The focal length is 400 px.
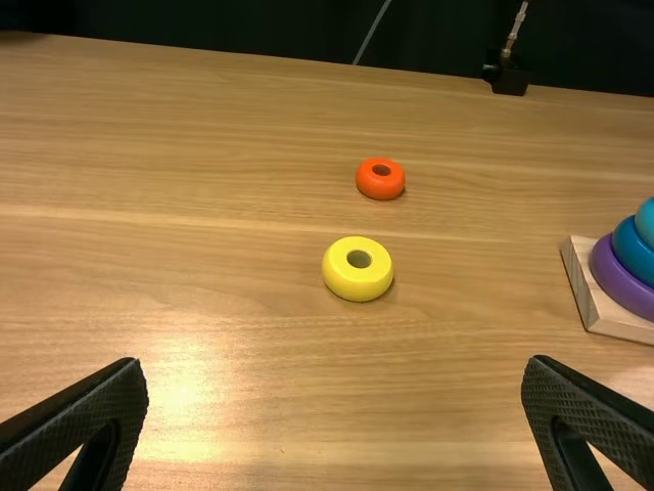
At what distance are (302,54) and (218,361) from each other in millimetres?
563

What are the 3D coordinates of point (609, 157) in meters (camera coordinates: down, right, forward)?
(-0.099, 0.320, 0.454)

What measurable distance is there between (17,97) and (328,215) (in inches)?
13.76

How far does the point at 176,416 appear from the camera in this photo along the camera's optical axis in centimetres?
19.9

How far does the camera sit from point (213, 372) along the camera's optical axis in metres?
0.218

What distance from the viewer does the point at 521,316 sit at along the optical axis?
0.888 feet

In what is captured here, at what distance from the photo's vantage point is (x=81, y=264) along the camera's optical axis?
0.261 meters

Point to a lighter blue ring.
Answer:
[646,220]

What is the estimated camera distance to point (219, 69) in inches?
19.95

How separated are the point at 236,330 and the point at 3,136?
11.82 inches

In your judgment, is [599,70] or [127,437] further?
[599,70]

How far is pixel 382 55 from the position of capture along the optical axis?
646 mm

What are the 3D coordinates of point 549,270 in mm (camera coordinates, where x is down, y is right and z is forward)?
(21, 169, 307)

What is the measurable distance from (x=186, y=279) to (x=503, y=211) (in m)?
0.271

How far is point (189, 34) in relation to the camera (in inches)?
24.59

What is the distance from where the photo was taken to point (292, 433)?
20.0 centimetres

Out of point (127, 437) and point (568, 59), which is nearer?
point (127, 437)

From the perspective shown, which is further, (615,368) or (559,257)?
(559,257)
